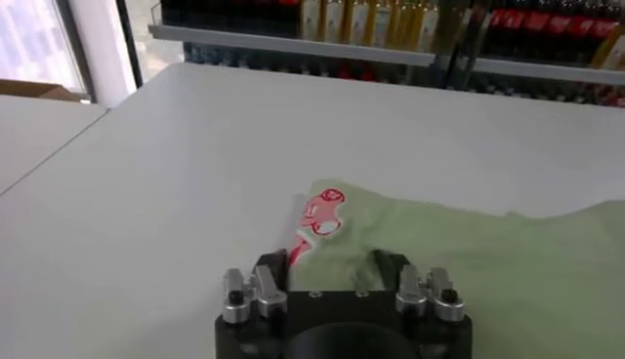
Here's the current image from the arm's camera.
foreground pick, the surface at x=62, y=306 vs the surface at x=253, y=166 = the surface at x=62, y=306
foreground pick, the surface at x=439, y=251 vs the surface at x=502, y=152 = the surface at x=439, y=251
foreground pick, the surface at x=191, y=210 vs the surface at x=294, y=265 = the surface at x=294, y=265
